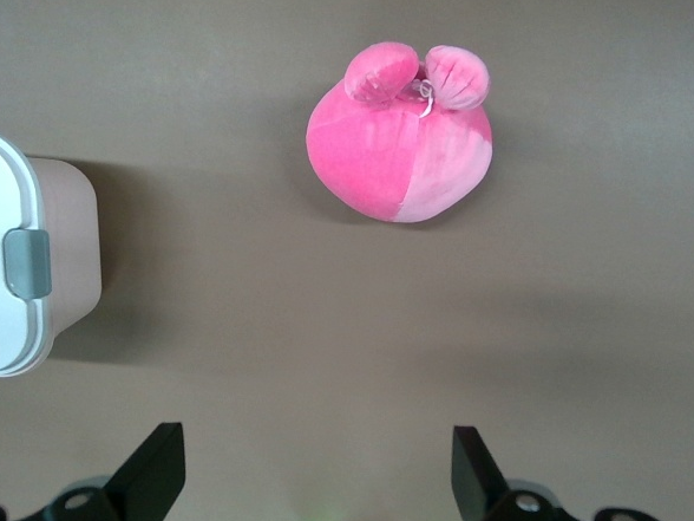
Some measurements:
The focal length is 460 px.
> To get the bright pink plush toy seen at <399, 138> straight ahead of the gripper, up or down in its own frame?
Up.
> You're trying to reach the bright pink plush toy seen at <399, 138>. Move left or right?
Right.
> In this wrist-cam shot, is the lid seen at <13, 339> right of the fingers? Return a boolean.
False
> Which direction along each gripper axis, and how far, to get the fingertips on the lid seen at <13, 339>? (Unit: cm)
31.3 cm left, 3.7 cm down, 27.0 cm forward.
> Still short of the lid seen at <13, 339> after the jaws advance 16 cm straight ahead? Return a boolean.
True
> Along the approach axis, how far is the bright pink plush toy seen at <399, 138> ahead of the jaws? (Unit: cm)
24.9 cm.
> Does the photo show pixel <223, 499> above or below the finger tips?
Below.
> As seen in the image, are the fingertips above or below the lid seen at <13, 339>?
Below.
